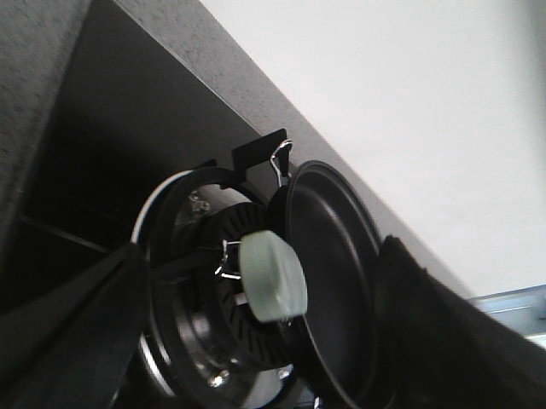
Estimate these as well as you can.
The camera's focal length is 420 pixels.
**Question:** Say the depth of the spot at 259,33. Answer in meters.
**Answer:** Approx. 0.435 meters.

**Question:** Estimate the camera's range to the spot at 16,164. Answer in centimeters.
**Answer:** Approx. 20.4 centimeters.

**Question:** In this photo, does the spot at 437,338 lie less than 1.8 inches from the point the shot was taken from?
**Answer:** No.

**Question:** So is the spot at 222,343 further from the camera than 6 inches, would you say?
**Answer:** Yes.

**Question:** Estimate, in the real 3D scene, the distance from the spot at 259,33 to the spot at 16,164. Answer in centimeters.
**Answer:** Approx. 29.5 centimeters.

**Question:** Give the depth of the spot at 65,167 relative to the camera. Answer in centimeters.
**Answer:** Approx. 22.4 centimeters.

